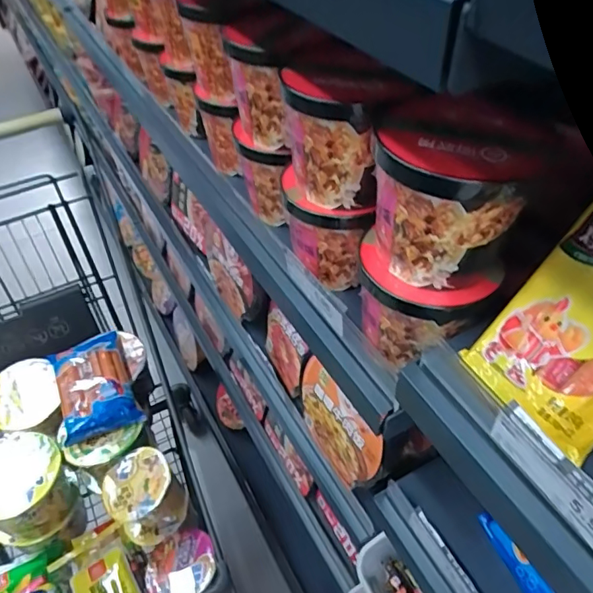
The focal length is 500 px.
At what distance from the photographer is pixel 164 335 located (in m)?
1.554

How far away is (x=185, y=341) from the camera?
55.80 inches

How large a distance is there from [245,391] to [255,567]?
0.613 meters

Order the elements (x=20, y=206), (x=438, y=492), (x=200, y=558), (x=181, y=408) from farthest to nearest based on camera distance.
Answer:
(x=181, y=408) > (x=20, y=206) > (x=200, y=558) > (x=438, y=492)

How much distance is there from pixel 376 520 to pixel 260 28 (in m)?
0.562

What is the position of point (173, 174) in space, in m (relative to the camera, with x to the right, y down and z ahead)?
(-0.239, -0.238, 0.975)

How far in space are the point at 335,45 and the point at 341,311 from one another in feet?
0.759

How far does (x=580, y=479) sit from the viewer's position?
0.817 feet

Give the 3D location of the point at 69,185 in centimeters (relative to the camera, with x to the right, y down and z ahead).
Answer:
(-40.1, -19.6, 88.7)

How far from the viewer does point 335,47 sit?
437mm

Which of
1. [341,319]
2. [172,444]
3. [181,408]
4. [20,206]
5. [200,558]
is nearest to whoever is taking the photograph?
[341,319]

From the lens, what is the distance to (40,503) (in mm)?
721

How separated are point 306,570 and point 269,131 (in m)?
0.915

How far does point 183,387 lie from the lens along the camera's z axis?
4.735 feet

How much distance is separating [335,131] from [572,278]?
19.0cm

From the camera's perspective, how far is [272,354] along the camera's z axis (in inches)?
31.29

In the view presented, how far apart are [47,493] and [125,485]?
0.352 ft

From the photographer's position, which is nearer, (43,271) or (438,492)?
(438,492)

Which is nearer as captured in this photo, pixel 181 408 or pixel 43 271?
pixel 43 271

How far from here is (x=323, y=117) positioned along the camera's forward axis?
14.70 inches

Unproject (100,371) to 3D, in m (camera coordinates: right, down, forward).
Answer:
(-0.332, 0.127, 0.853)

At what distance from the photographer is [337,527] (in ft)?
2.917

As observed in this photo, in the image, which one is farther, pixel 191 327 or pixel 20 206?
pixel 191 327
